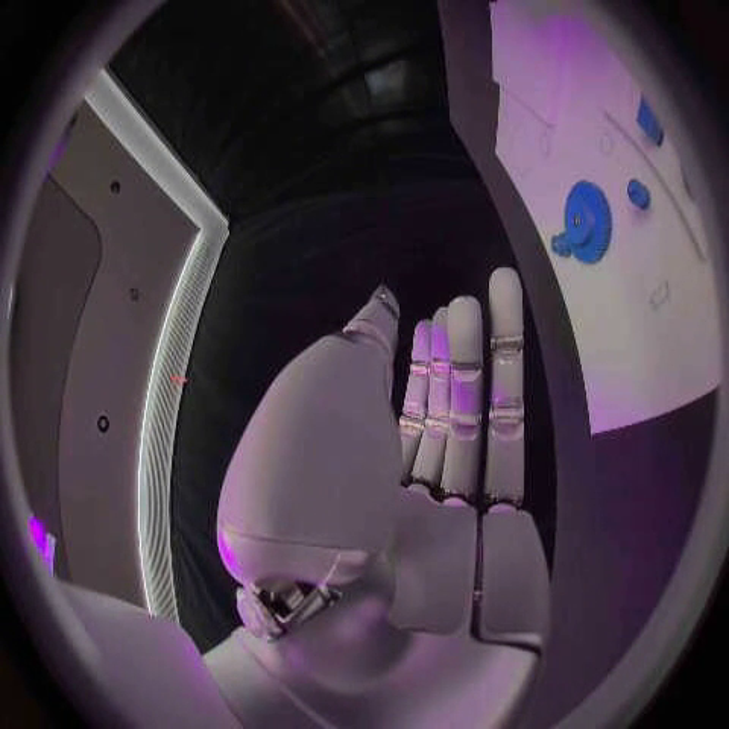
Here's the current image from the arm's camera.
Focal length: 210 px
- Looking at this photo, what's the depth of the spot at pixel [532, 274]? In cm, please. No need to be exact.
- 22 cm.
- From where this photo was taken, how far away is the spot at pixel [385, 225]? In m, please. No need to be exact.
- 0.70 m.
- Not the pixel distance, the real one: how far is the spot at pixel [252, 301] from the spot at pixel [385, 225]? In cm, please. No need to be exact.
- 69 cm.
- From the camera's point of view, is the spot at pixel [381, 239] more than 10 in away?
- Yes.
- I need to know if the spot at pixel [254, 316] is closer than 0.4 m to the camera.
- No.
